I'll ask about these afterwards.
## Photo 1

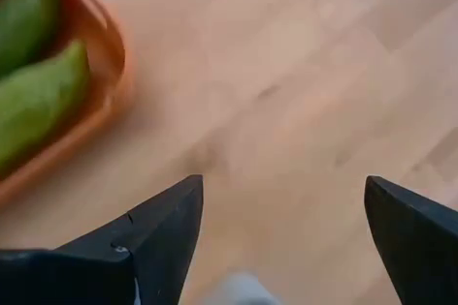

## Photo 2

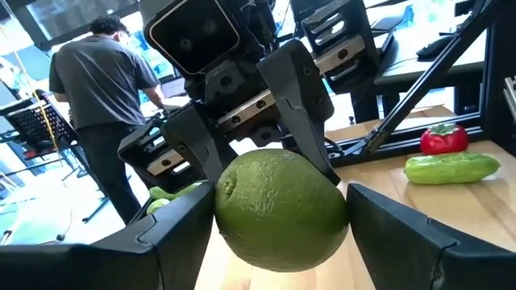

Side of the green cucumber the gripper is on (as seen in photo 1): right
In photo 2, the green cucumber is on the right.
